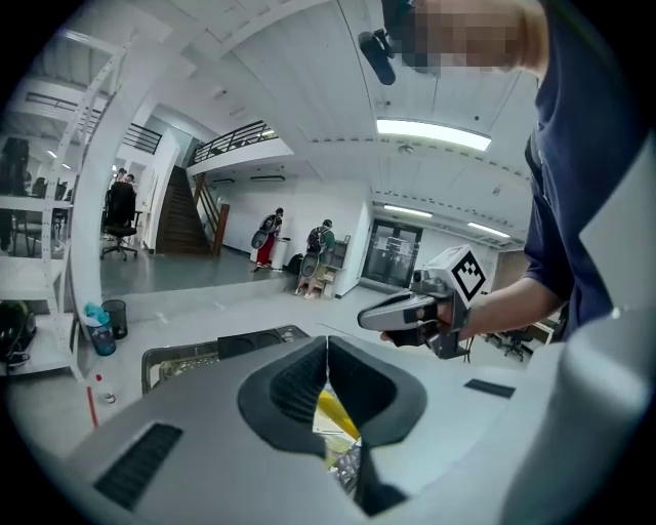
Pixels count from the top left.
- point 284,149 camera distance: 2.56 meters
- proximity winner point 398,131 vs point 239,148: point 398,131
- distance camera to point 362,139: 2.03 meters
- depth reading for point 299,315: 2.25 meters
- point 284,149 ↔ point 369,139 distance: 1.61 meters
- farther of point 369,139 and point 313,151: point 313,151
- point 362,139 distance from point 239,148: 3.16 meters
